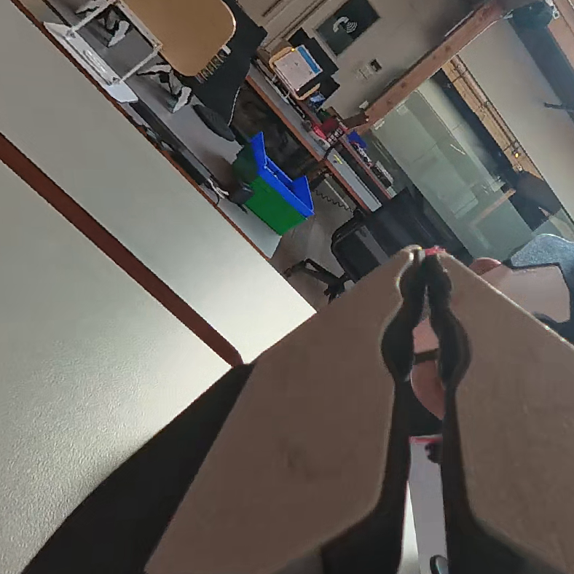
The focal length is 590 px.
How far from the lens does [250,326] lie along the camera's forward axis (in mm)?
387

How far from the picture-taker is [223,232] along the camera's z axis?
0.466m

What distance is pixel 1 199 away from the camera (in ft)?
0.940

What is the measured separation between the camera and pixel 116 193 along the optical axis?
1.223 ft
